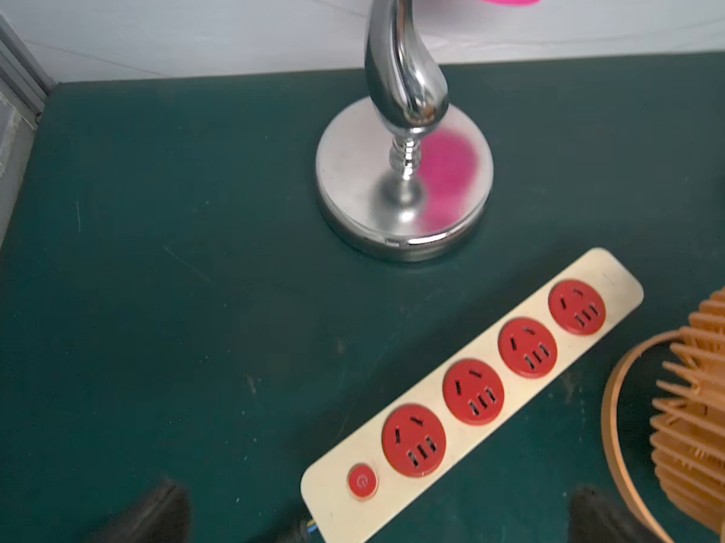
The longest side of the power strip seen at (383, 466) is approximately 243 millimetres.
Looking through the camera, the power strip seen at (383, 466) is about 220 millimetres away.
